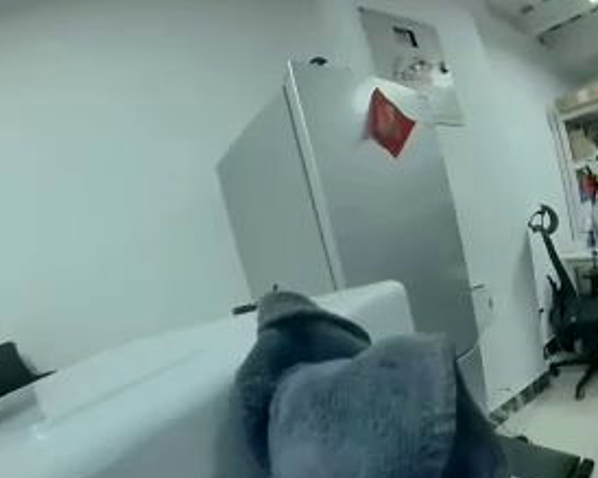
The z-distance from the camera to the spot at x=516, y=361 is 1.44 metres.
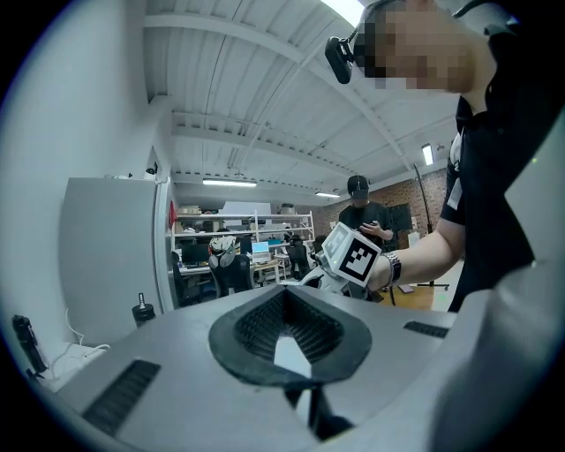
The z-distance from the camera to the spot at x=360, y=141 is 2.26 metres.
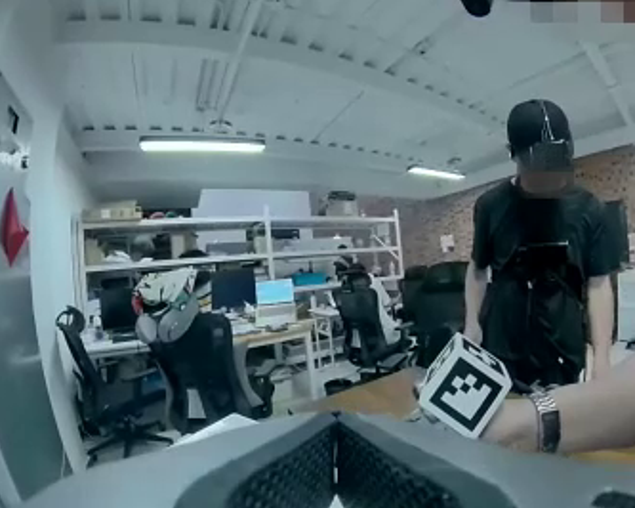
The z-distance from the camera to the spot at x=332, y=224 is 3.78 metres.
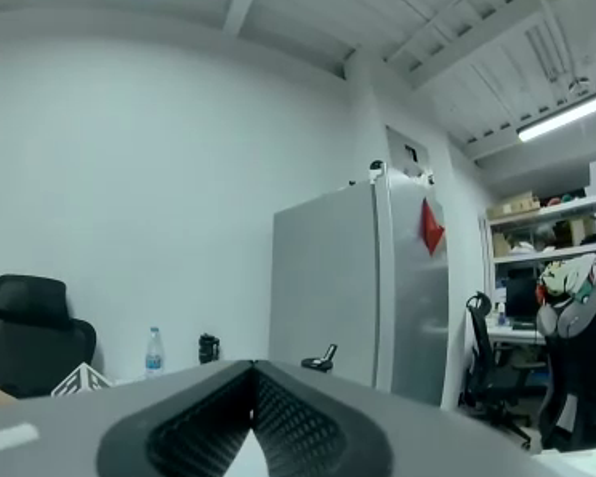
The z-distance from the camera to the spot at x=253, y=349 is 1.03 metres.
